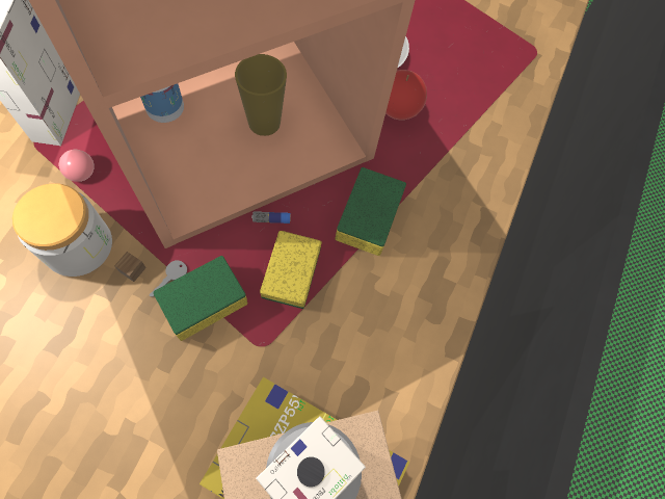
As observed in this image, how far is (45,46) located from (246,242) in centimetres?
35.3

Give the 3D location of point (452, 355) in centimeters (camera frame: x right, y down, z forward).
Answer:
(15.2, 13.4, 70.1)

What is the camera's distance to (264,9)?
49.5 centimetres

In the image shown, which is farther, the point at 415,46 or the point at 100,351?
the point at 415,46

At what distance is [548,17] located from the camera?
3.064 ft

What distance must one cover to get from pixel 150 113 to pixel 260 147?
6.29 inches

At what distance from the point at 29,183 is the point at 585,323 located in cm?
72.6

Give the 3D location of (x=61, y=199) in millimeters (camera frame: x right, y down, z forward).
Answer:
(-313, -58, 638)

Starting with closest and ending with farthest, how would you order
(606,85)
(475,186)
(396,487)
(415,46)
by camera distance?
1. (396,487)
2. (475,186)
3. (415,46)
4. (606,85)

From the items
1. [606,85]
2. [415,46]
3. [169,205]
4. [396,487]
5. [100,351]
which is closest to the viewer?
[396,487]

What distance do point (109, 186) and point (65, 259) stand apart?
14.5 cm

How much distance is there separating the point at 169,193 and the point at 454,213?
15.47 inches

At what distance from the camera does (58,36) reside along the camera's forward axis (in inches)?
14.99

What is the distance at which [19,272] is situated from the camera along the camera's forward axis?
27.64 inches

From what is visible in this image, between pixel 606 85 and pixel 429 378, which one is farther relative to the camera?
pixel 606 85

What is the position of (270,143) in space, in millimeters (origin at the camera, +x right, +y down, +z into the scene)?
(-88, -149, 782)

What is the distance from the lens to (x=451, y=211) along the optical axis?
0.78 meters

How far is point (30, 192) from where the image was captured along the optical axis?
0.64 metres

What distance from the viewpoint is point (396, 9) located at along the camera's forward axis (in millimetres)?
546

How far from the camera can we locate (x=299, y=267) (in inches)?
27.70

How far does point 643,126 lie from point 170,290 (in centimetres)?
62.9

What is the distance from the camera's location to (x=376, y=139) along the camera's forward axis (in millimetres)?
755
